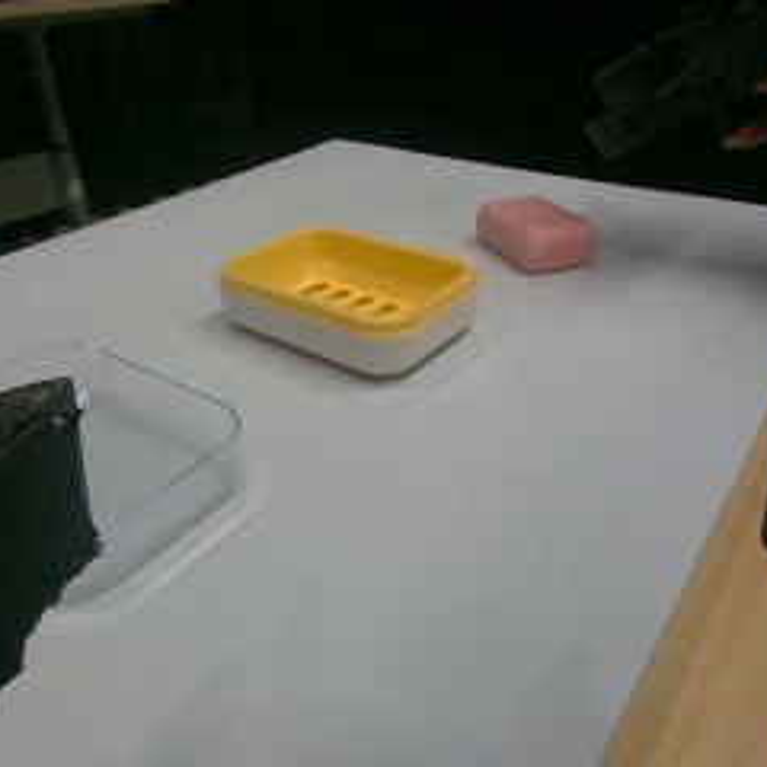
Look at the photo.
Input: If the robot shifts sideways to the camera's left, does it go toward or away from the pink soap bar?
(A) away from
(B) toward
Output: A
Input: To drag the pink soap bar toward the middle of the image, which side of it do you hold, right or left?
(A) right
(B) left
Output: B
